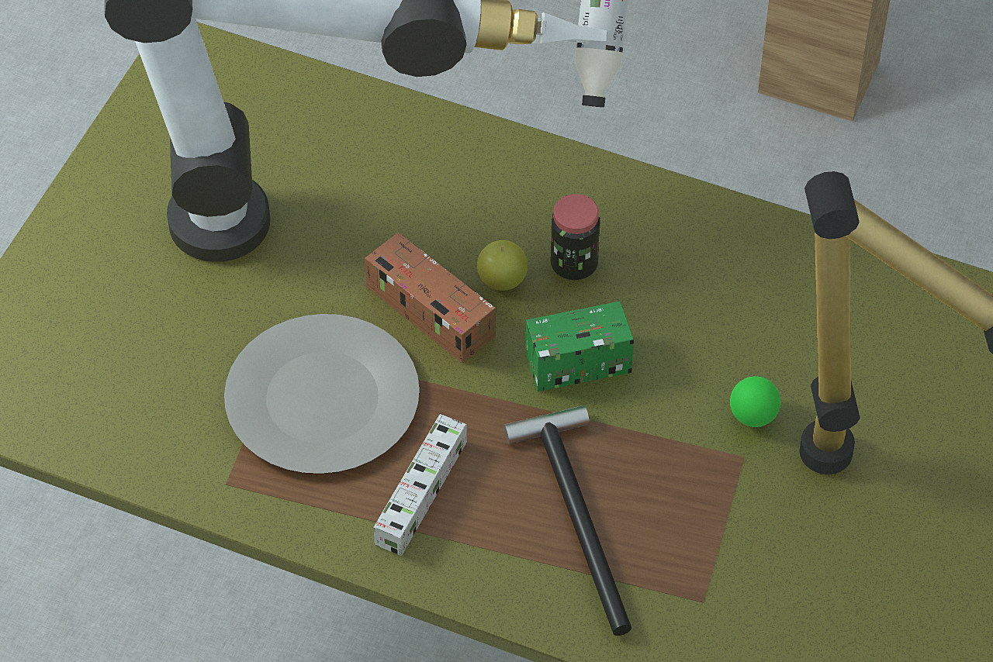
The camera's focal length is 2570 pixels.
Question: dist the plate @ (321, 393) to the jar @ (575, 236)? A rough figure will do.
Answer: about 0.4 meters

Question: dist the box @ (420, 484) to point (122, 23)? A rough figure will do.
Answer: about 0.7 meters

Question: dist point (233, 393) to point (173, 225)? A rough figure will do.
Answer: about 0.3 meters

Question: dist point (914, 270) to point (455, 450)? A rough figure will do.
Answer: about 0.7 meters

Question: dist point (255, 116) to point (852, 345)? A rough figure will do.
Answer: about 0.9 meters

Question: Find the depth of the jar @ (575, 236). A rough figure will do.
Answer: about 3.5 meters

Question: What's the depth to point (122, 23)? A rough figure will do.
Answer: about 3.2 meters

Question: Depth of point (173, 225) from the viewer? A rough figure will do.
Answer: about 3.6 meters

